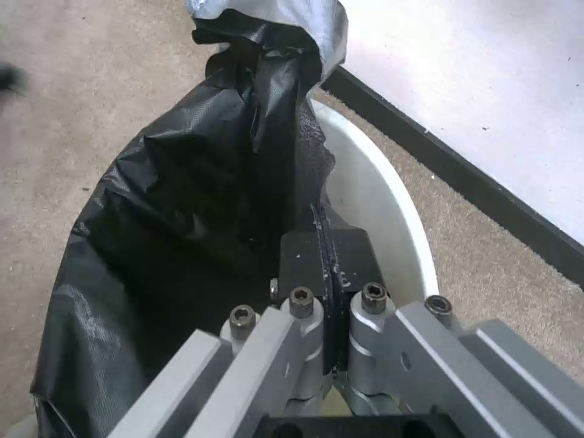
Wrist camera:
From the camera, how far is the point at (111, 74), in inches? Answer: About 22.7 inches
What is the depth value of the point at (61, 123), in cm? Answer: About 54.0 centimeters
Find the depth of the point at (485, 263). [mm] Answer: About 488 millimeters
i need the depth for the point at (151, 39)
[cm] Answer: About 60.7 centimeters
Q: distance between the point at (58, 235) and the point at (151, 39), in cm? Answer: About 33.7 centimeters
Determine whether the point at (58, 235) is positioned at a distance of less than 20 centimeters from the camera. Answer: No
